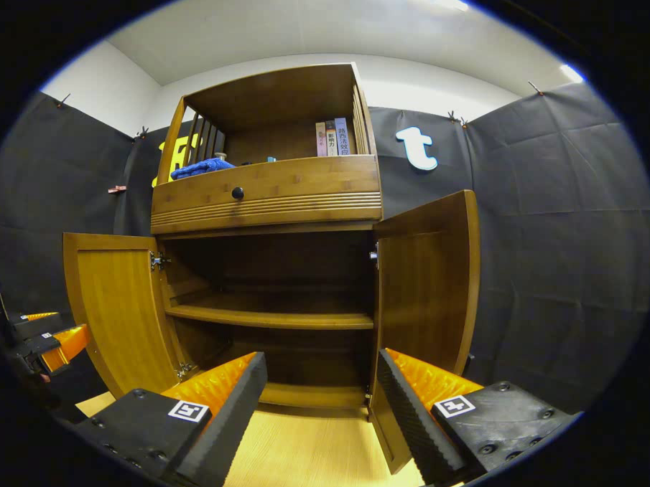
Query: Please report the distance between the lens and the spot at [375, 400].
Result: 15.4 inches
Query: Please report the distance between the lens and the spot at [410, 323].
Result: 10.2 inches
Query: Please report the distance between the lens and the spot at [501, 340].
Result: 29.2 inches
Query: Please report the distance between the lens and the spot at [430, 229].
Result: 8.2 inches
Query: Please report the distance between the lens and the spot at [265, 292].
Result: 30.2 inches
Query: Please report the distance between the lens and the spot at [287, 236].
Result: 33.4 inches
